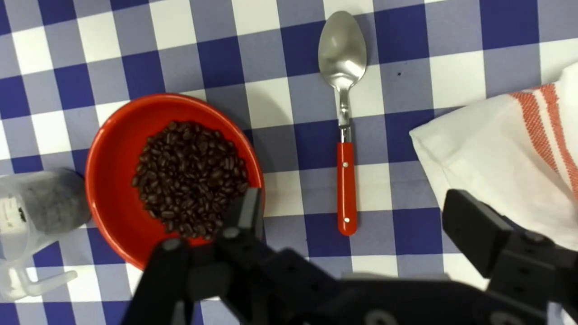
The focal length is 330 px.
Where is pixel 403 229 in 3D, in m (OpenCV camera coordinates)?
(0.105, 0.061, 0.302)

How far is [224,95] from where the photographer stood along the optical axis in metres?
0.31

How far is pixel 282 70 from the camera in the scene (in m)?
0.30

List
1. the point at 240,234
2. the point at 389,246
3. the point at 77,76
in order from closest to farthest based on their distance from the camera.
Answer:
the point at 240,234 < the point at 389,246 < the point at 77,76

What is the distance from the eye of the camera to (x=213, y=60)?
30.8cm

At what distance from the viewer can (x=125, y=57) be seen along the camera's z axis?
32.4 cm

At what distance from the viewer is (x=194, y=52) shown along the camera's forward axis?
31.0 centimetres

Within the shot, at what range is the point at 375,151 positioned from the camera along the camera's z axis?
29.5 cm

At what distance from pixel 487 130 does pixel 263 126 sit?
0.19 m

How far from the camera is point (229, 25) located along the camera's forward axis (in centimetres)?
30.0

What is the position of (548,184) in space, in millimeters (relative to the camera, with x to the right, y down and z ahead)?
(208, 18, 266)

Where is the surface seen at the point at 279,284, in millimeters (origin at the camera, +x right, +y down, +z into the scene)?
(-3, 32, 86)

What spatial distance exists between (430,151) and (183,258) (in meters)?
0.24

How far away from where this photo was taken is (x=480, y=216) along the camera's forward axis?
0.13 meters

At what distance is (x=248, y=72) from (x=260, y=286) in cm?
24.2

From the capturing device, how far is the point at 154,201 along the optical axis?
31.5 centimetres

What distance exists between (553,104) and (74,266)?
486mm

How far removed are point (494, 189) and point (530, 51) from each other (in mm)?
113

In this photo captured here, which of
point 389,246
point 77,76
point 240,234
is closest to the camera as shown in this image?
point 240,234

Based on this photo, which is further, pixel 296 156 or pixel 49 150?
pixel 49 150

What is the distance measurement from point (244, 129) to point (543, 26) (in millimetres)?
258

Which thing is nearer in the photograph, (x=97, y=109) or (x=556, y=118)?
(x=556, y=118)

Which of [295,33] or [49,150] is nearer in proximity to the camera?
[295,33]
